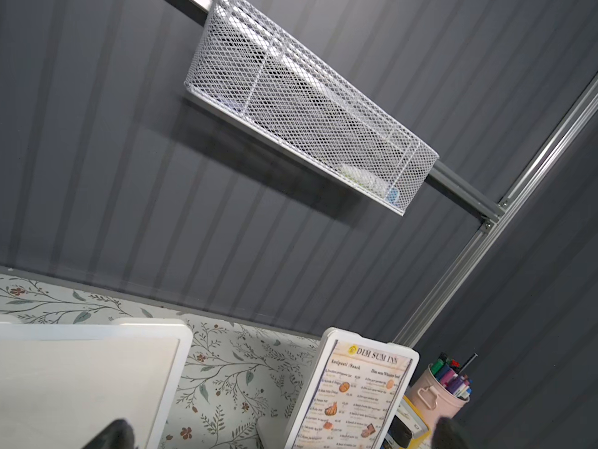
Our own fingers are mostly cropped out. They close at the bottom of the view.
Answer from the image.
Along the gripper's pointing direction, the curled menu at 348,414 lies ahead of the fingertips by 21.5 cm.
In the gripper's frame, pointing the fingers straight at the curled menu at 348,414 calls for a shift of 9.2 cm to the right and 26.9 cm down.
